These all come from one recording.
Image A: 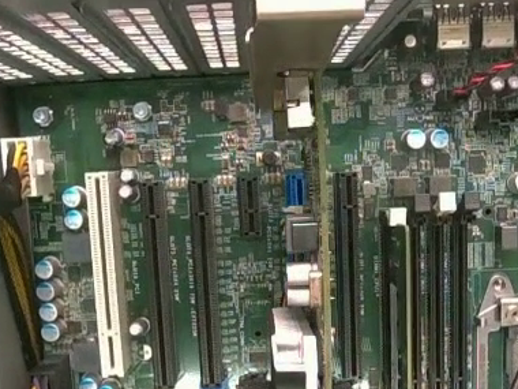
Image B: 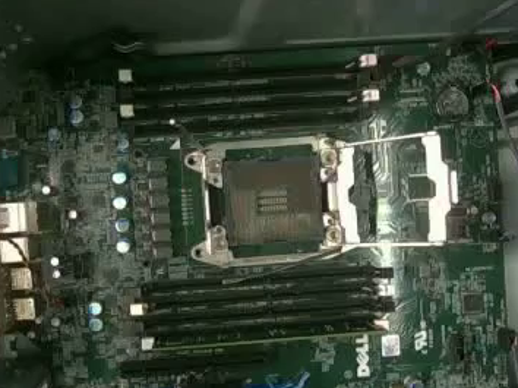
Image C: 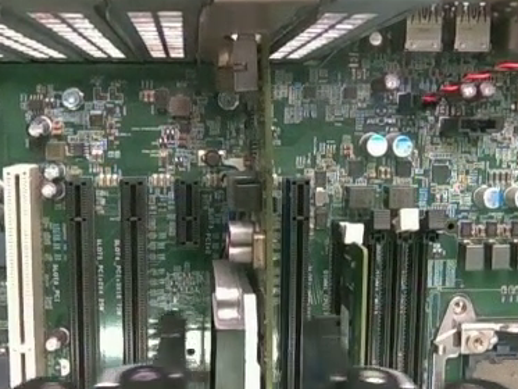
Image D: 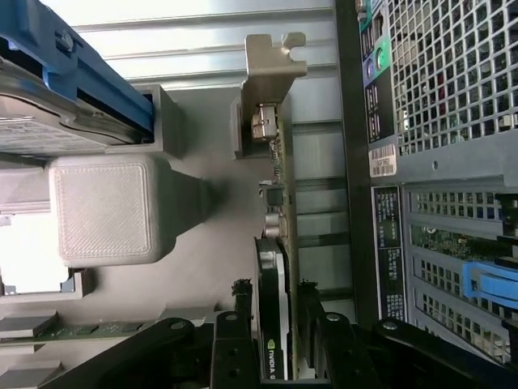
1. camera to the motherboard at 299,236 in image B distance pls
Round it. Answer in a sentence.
The camera is separated from the motherboard at 299,236 in image B by 36 centimeters.
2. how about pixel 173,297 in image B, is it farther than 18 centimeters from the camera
Yep
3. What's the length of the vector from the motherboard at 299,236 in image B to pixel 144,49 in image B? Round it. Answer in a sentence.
A string stretched from the motherboard at 299,236 in image B to pixel 144,49 in image B would measure 14 centimeters.
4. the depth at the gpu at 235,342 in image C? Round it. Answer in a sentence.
The camera is separated from the gpu at 235,342 in image C by 15 centimeters.
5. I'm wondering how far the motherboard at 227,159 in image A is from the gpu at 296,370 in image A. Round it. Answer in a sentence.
In the real scene, the gpu at 296,370 in image A and the motherboard at 227,159 in image A are separated by 12 centimeters, point to point.
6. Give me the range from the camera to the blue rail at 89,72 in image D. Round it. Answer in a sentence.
The distance from the camera to the blue rail at 89,72 in image D is 11 centimeters.
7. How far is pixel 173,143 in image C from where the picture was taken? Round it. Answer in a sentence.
The photo places pixel 173,143 in image C at a depth of 21 centimeters.
